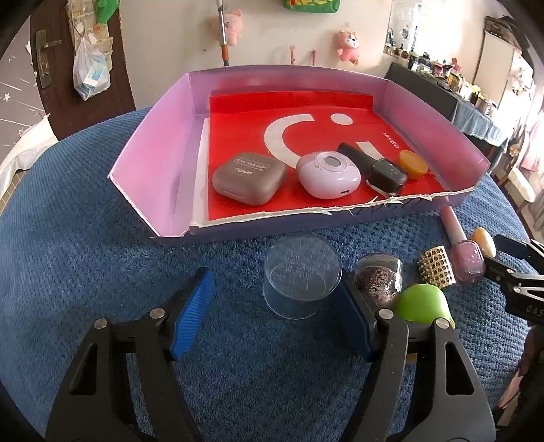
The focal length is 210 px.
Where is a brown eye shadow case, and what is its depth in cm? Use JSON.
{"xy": [248, 177], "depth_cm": 14.8}
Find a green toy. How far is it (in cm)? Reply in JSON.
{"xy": [423, 303], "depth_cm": 8.4}
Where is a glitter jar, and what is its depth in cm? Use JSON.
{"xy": [379, 279], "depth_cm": 9.8}
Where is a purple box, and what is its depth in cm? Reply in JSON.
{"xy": [153, 163], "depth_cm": 13.0}
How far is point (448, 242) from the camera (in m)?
0.141
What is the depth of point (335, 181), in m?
0.149
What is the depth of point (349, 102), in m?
0.276
